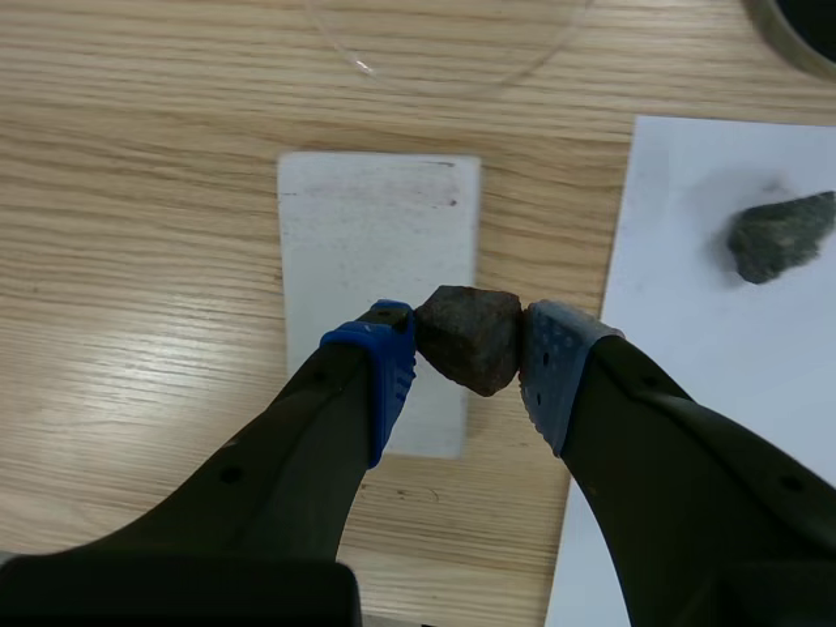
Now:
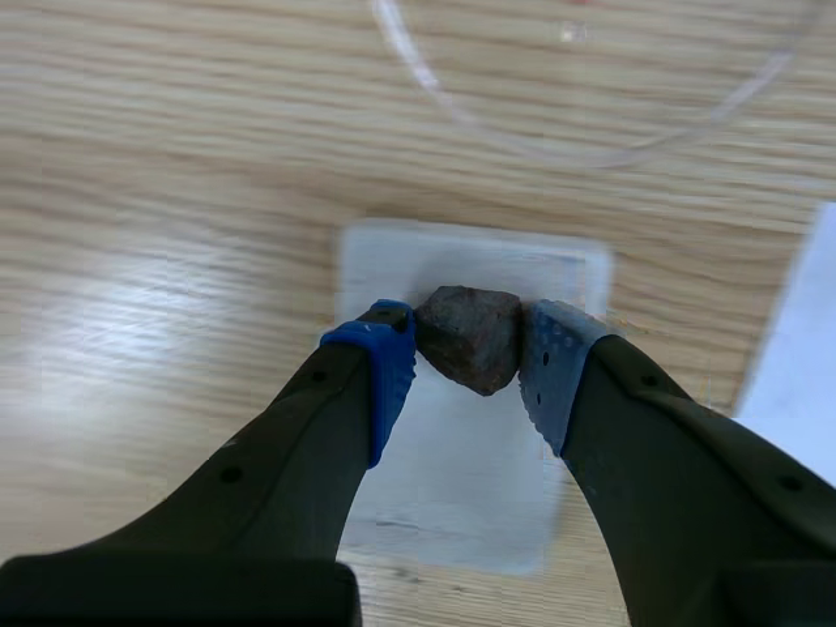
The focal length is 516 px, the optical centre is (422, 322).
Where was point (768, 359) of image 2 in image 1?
[624, 250]
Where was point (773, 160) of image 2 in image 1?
[596, 86]
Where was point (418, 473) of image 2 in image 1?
hidden
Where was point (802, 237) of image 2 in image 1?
[629, 145]
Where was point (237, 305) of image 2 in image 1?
[205, 235]
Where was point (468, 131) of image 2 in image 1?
[371, 79]
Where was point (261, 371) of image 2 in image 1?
[226, 291]
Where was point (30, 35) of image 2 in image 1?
[53, 29]
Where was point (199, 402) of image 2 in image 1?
[176, 323]
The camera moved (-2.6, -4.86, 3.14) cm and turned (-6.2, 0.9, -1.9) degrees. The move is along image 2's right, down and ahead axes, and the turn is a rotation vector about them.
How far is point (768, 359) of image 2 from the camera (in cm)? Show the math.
In image 1: (624, 250)
Lens distortion: small
With the camera's turn undone = (624, 250) rotated by (6.2, -0.9, 1.9) degrees = (622, 199)
Disparity in y = 199 - 359 = -160 px
Pixels from centre = 199 - 322 = -123 px
Depth = (focal length × move down - pixels from centre × move ahead) / disparity = (516 × (-4.86) - (-123) × 3.14) / (-160) = (-2507.76 - (-386.22)) / (-160) = -2121.54 / (-160) = 13.3 cm
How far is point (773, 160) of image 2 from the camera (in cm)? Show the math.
In image 1: (596, 86)
Lens distortion: small
With the camera's turn undone = (596, 86) rotated by (6.2, -0.9, 1.9) degrees = (606, 22)
Disparity in x = 606 - 773 = -167 px
Pixels from centre = 606 - 422 = 184 px
Depth = (focal length × move right - pixels from centre × move ahead) / disparity = (516 × (-2.6) - 184 × 3.14) / (-167) = (-1341.6 - 577.76) / (-167) = -1919.36 / (-167) = 11.5 cm
